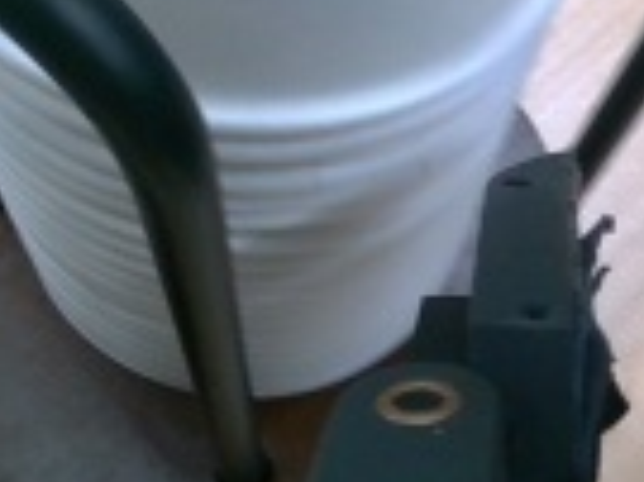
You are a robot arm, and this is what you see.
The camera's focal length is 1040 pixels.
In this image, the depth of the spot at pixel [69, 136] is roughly 11cm.
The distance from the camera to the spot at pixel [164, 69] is 7cm.
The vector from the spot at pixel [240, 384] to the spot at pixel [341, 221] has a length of 2cm.
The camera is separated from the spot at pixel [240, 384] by 13cm.
